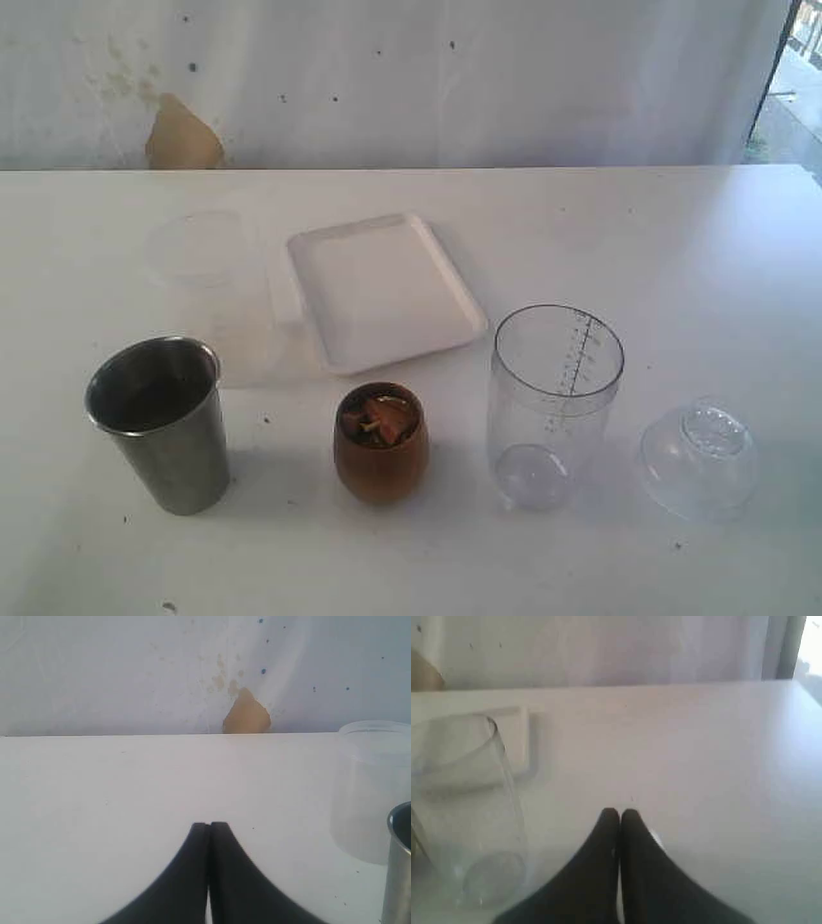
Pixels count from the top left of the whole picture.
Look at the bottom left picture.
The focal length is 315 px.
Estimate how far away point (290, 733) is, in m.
0.749
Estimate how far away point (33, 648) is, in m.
0.696
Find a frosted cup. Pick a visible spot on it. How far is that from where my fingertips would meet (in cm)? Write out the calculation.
Where the fingertips would meet: at (208, 840), depth ≈ 12.0 cm
Frosted cup: at (371, 789), depth ≈ 32.7 cm
Ahead = object depth − fingertip depth = 32.7 − 12.0 = 20.7 cm
Right of the fingertips ≈ 17.0 cm
Down from the fingertips ≈ 0.3 cm
Total distance = √(ahead² + right² + down²) = √(20.7² + 17.0² + 0.3²) = 26.8 cm
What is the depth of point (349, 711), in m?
0.721
